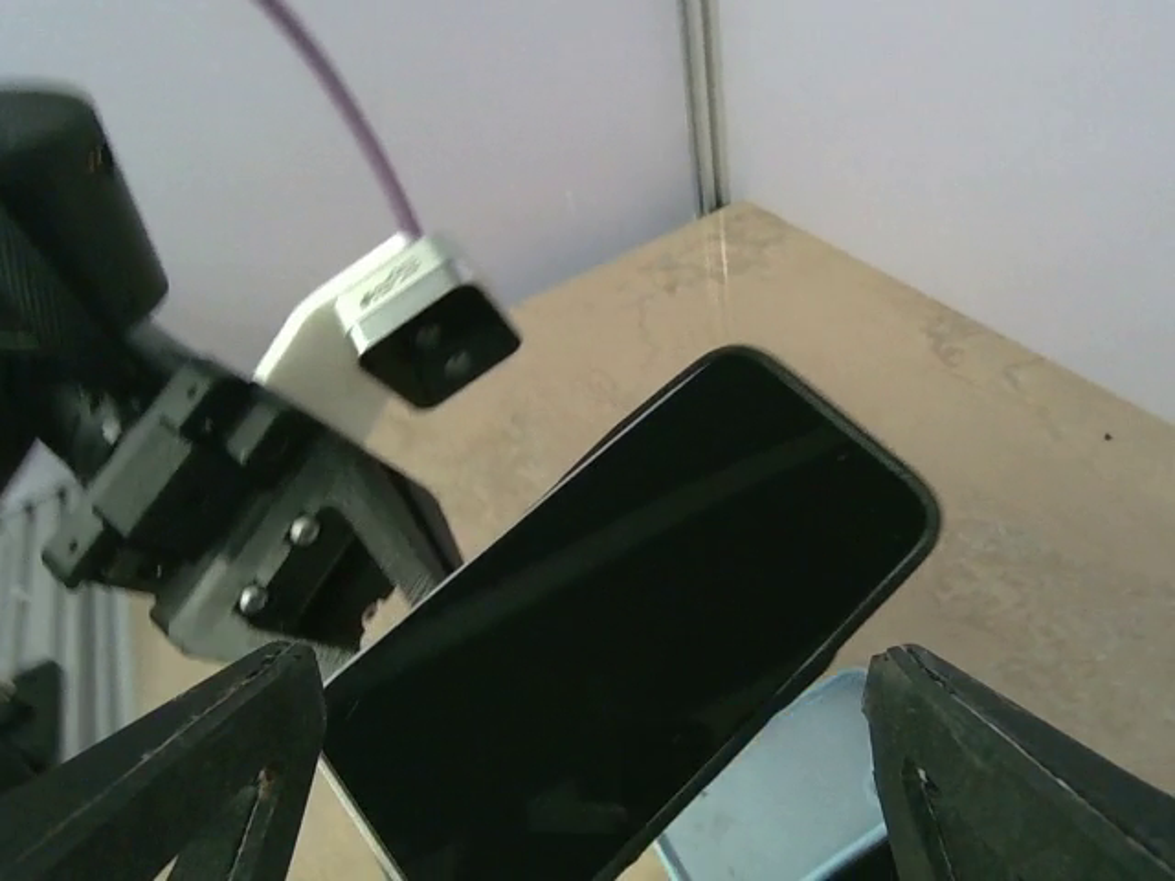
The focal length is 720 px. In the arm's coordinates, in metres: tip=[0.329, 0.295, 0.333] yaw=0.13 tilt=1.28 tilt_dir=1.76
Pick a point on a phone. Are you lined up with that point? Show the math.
Phone: pixel (553, 705)
Going straight down, the gripper lands at: (656, 856)
Offset right in the image ≈ -0.020 m
Offset up in the image ≈ 0.028 m
Image right, in the arm's axes = (cos(yaw), sin(yaw)) = (cos(0.13), sin(0.13)) = (0.992, 0.130)
Image up, in the arm's axes = (-sin(yaw), cos(yaw)) = (-0.130, 0.992)
Move = offset right * image right + offset up * image up = -0.020 * (0.992, 0.130) + 0.028 * (-0.130, 0.992) = (-0.023, 0.025) m
Goal = tip + move = (0.329, 0.295) + (-0.023, 0.025) = (0.306, 0.320) m
Length of the move = sqrt((-0.023)^2 + 0.025^2) = 0.034 m
Lined up (within 0.02 m)? 0.034 >= 0.02, so no
